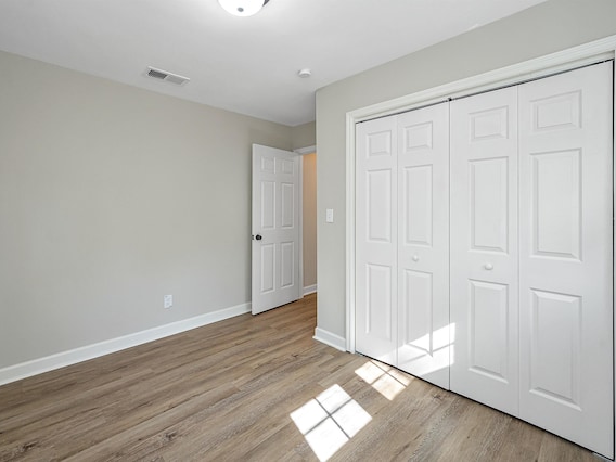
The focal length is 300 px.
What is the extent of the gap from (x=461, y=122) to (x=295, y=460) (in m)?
2.30

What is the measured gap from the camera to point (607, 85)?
1.60m

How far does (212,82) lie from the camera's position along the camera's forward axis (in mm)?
2848

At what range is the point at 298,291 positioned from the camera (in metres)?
4.43

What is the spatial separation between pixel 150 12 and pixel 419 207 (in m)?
2.21

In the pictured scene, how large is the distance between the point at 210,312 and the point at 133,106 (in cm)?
233

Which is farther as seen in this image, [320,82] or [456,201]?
[320,82]

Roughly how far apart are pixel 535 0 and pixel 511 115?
24.3 inches

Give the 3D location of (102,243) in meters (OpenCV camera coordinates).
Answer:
(-1.89, 0.11, 2.75)

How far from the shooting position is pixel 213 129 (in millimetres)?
3511

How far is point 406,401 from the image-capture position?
207cm

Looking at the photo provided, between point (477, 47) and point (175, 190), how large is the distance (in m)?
2.93

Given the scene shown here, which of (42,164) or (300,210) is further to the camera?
(300,210)

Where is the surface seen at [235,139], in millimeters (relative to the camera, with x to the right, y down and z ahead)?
(-897, -1138, 3736)

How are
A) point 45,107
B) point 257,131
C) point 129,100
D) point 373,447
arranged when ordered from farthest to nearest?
point 257,131, point 129,100, point 45,107, point 373,447

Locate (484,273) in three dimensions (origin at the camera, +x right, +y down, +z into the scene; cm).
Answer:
(117, 28, 203)

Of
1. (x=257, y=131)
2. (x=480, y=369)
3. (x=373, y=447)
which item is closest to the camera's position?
(x=373, y=447)

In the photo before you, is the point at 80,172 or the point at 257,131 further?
the point at 257,131

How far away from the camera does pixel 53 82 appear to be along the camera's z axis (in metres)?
2.45

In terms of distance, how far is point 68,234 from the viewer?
2.56 m

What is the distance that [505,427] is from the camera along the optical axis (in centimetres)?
182

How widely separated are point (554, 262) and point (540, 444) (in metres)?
1.01

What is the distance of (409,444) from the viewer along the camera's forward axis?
1.70 m
